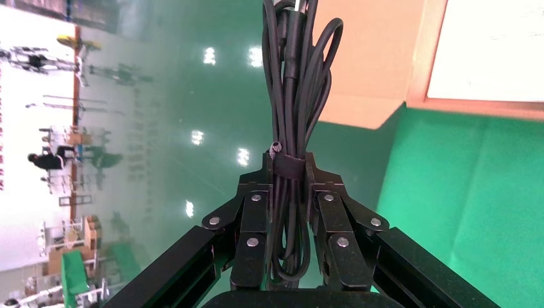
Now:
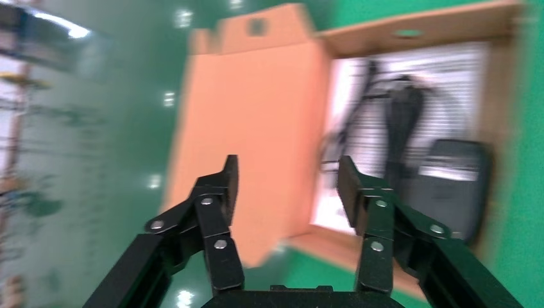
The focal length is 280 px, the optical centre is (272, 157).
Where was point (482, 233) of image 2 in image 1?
out of view
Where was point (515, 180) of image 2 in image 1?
out of view
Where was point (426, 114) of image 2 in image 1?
out of view
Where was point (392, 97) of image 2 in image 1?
out of view
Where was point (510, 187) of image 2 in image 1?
out of view
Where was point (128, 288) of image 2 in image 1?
on the gripper
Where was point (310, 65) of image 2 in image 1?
out of view
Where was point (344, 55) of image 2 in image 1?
out of view
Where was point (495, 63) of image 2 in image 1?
out of view
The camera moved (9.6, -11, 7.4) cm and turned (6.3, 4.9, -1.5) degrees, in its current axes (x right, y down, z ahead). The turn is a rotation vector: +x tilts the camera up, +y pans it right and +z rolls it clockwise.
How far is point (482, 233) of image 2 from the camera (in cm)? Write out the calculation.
In image 1: out of view, so can't triangulate
Depth by eye ~ 23.8 cm
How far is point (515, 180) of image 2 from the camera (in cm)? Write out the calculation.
In image 1: out of view, so can't triangulate
Depth by eye ~ 22.6 cm
